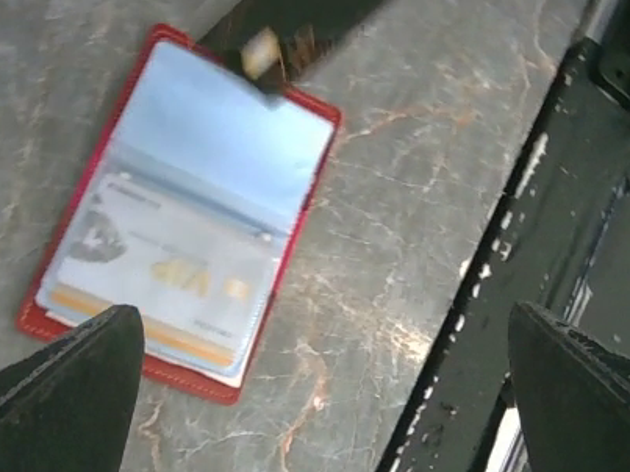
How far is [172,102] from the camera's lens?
32.1 centimetres

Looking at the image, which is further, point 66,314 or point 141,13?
point 141,13

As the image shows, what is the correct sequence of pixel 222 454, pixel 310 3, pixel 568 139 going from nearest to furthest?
1. pixel 310 3
2. pixel 222 454
3. pixel 568 139

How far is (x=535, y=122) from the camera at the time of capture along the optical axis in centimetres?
40.6

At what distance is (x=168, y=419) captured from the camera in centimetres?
31.0

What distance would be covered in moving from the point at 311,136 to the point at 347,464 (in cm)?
16.4

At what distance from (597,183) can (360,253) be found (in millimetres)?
165

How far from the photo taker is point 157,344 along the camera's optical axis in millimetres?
303

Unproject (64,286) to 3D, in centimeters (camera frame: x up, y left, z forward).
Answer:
(-2.2, 10.7, 29.2)

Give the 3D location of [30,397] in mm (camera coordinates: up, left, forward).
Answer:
(-23, 40, 95)

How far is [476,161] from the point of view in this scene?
0.38 meters

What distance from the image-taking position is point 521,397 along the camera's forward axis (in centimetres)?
13.8

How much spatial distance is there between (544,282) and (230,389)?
7.52 inches

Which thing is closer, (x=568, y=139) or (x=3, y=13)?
(x=3, y=13)

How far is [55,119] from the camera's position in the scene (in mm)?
312

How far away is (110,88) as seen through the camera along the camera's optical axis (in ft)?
1.06

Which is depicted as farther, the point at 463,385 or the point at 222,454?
the point at 463,385

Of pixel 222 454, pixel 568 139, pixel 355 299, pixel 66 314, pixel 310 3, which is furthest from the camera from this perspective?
pixel 568 139

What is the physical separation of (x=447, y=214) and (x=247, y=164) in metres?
0.12

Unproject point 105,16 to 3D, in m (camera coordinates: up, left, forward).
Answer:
(0.106, 0.101, 0.326)

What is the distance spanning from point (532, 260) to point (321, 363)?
14.0 cm

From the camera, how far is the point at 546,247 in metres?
0.39

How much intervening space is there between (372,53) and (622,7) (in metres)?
0.18
